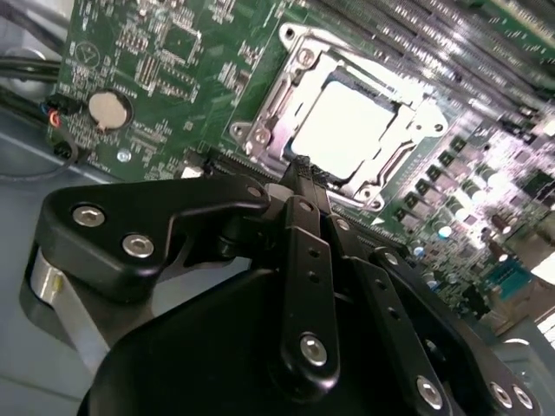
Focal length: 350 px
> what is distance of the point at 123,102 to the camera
~0.181 metres
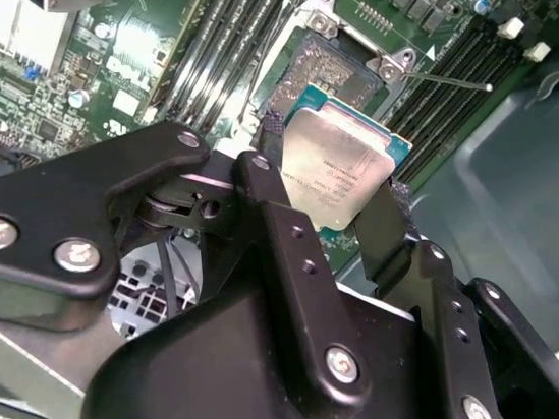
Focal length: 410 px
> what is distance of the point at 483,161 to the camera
~0.226 metres
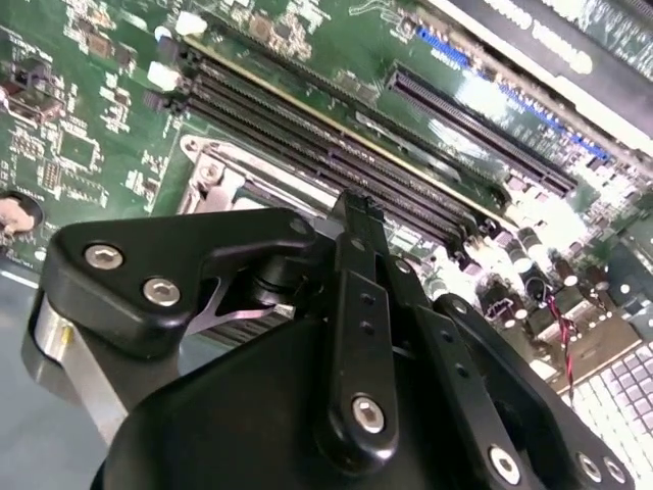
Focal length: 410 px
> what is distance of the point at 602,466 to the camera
~0.078 metres
